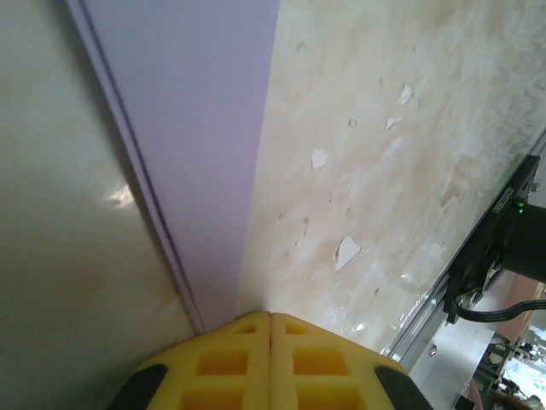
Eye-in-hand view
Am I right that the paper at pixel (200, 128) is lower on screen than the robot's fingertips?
no
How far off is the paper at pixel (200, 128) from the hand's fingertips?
around 6.0 centimetres
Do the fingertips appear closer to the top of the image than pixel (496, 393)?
yes
